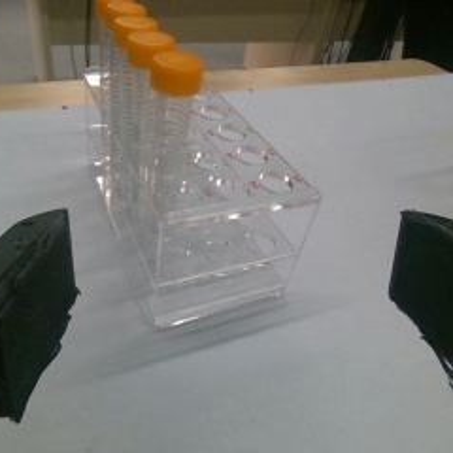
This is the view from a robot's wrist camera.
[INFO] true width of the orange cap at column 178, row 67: 2 cm.
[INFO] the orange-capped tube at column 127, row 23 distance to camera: 19 cm.
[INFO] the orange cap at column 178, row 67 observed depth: 16 cm.
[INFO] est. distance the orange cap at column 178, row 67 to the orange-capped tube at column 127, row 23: 5 cm.
